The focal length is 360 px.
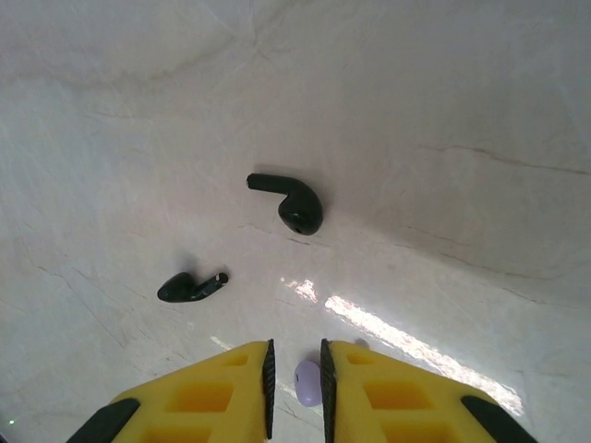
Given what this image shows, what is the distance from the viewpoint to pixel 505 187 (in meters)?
0.099

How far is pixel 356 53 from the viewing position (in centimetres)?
11.0

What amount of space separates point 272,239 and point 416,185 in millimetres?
58

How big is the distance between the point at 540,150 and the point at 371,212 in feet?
0.160

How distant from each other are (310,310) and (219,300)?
4.6 cm

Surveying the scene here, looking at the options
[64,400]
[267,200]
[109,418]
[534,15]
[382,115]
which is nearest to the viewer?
[109,418]

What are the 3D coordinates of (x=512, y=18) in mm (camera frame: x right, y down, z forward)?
(55, -51, 90)

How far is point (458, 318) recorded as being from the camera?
114mm

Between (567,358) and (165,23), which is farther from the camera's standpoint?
(165,23)

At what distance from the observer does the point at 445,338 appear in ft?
0.384

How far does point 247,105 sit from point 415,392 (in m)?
0.106

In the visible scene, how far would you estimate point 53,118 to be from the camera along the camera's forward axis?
0.191 metres

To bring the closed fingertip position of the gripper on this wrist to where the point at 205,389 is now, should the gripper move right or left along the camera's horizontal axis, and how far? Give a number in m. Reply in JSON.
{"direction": "left", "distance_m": 0.018}

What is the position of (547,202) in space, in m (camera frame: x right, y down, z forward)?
(0.068, -0.005, 0.095)

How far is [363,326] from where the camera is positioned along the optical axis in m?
0.131

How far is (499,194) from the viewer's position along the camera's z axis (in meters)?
0.100

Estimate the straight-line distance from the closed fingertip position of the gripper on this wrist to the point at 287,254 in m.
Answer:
0.052

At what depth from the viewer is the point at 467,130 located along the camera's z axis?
0.100 m

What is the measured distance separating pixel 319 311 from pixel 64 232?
0.165 m

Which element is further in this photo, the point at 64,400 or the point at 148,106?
the point at 64,400

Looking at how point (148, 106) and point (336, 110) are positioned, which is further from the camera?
point (148, 106)

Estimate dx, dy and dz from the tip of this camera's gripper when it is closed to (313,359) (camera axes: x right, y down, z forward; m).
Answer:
(0.007, 0.020, 0.052)

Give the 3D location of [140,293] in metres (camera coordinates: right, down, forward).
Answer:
(-0.079, 0.037, 0.190)

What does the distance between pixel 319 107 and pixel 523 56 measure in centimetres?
5.7

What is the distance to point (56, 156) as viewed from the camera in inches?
7.78

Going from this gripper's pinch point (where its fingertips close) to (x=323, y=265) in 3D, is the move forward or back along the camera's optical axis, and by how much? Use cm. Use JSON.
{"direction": "forward", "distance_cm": 4.0}

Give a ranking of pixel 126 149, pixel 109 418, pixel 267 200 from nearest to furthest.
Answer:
pixel 109 418, pixel 267 200, pixel 126 149
